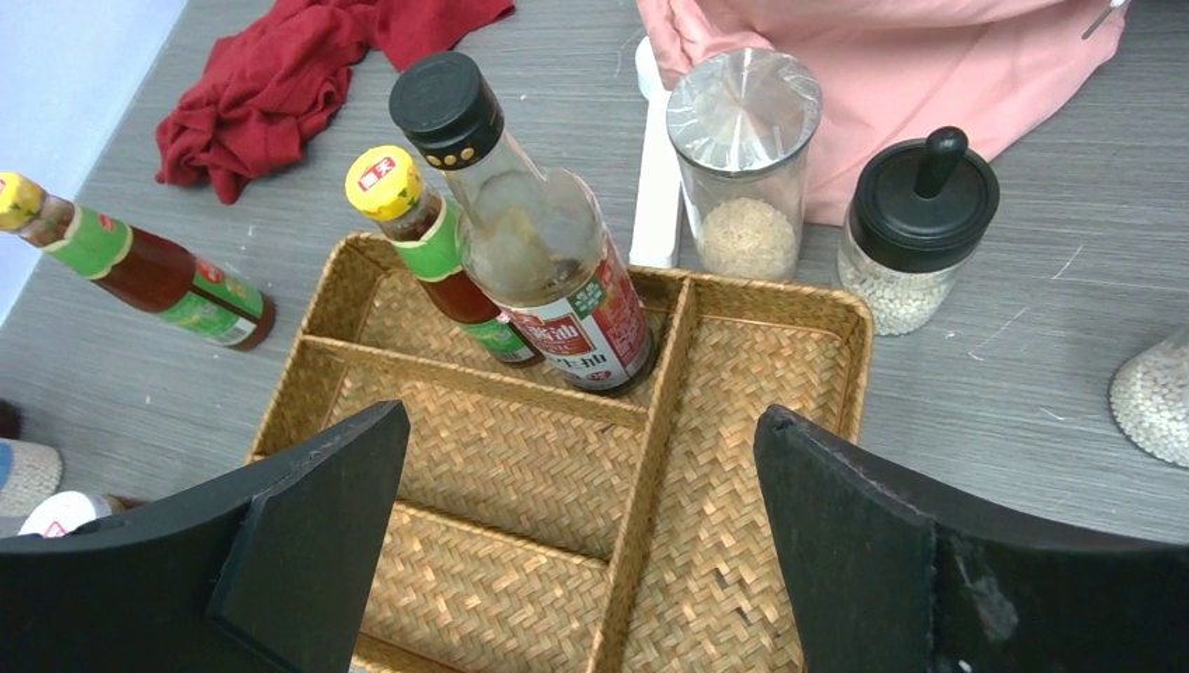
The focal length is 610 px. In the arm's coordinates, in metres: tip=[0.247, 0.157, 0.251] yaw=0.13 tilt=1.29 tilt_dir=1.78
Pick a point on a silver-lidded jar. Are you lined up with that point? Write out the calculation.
Silver-lidded jar: pixel (745, 101)
Spot straight below the gripper: (687, 527)
Gap right in the picture ≈ 0.056 m
Gap up in the picture ≈ 0.164 m
Picture right, in the arm's axes = (cos(yaw), sin(yaw)) = (cos(0.13), sin(0.13)) = (0.992, 0.130)
Picture up, in the arm's axes = (-sin(yaw), cos(yaw)) = (-0.130, 0.992)
Move = gap right × picture right + gap up × picture up = 0.056 × (0.992, 0.130) + 0.164 × (-0.130, 0.992) = (0.034, 0.170) m
Goal = tip + move = (0.247, 0.157) + (0.034, 0.170) = (0.281, 0.327) m
Length of the move = √(0.034² + 0.170²) = 0.173 m
Lined up (within 0.02 m)? 0.173 ≥ 0.02, so no
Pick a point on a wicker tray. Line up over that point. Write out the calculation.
Wicker tray: pixel (571, 468)
Spot straight below the gripper: (687, 527)
Gap right in the picture ≈ -0.071 m
Gap up in the picture ≈ 0.040 m
Picture right, in the arm's axes = (cos(yaw), sin(yaw)) = (cos(0.13), sin(0.13)) = (0.992, 0.130)
Picture up, in the arm's axes = (-sin(yaw), cos(yaw)) = (-0.130, 0.992)
Move = gap right × picture right + gap up × picture up = -0.071 × (0.992, 0.130) + 0.040 × (-0.130, 0.992) = (-0.076, 0.030) m
Goal = tip + move = (0.247, 0.157) + (-0.076, 0.030) = (0.171, 0.187) m
Length of the move = √((-0.076)² + 0.030²) = 0.082 m
Lined up to begin with (within 0.02 m)? 0.082 ≥ 0.02, so no
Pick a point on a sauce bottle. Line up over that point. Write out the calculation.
Sauce bottle: pixel (138, 265)
Spot straight below the gripper: (687, 527)
Gap right in the picture ≈ -0.329 m
Gap up in the picture ≈ 0.160 m
Picture right, in the arm's axes = (cos(yaw), sin(yaw)) = (cos(0.13), sin(0.13)) = (0.992, 0.130)
Picture up, in the arm's axes = (-sin(yaw), cos(yaw)) = (-0.130, 0.992)
Move = gap right × picture right + gap up × picture up = -0.329 × (0.992, 0.130) + 0.160 × (-0.130, 0.992) = (-0.347, 0.116) m
Goal = tip + move = (0.247, 0.157) + (-0.347, 0.116) = (-0.100, 0.273) m
Length of the move = √((-0.347)² + 0.116²) = 0.366 m
Lined up to begin with (within 0.02 m)? 0.366 ≥ 0.02, so no
